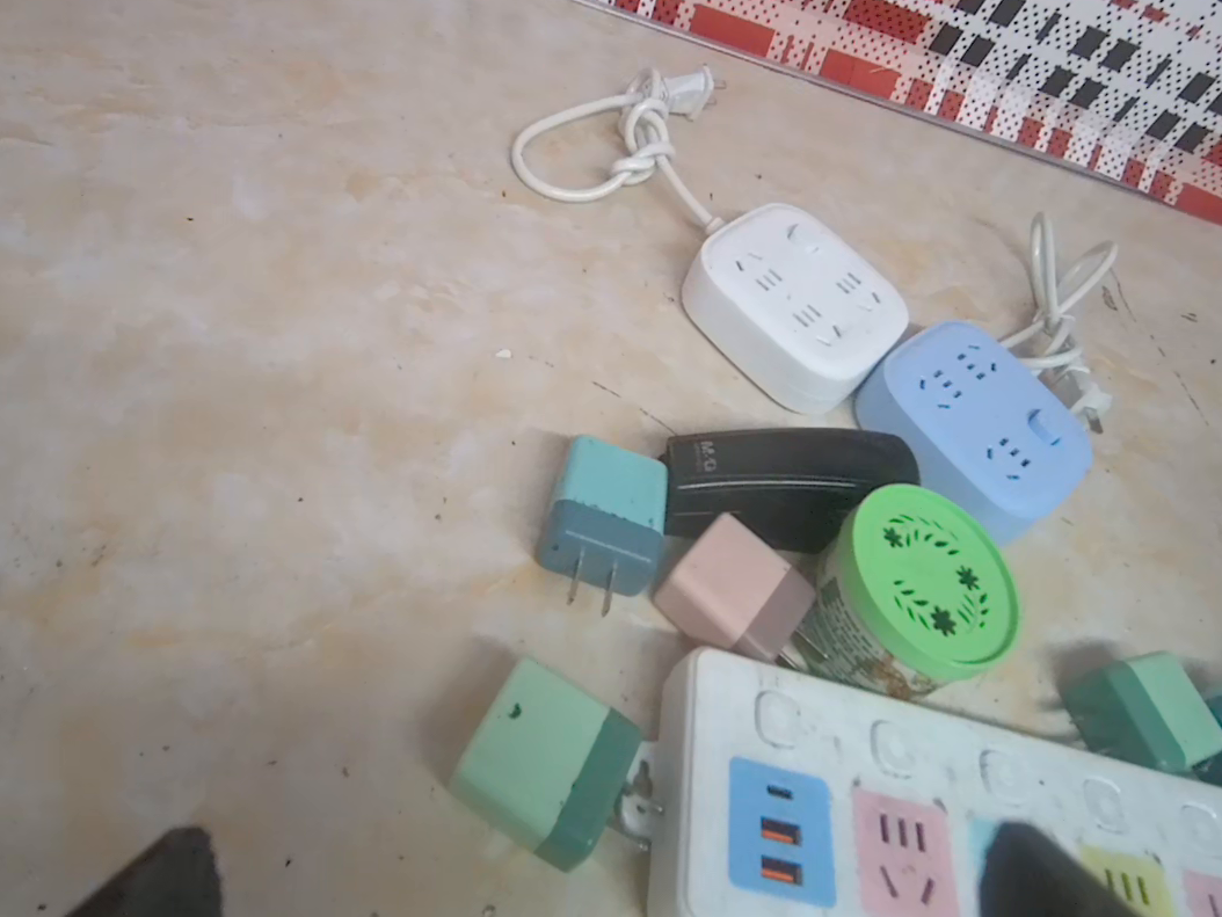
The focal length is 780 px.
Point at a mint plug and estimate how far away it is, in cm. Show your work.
Location: (543, 759)
Edges: (480, 722), (617, 808)
Size in pixels = √((617 - 480)² + (808 - 722)²) = 162 px
Real size ≈ 4.6 cm
Distance from the camera = focal length × real size / size in pixels = 780 × 4.6 / 162 = 22.1 cm
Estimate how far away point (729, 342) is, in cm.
37.7
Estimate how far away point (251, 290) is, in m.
0.322
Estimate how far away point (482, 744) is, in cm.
22.7
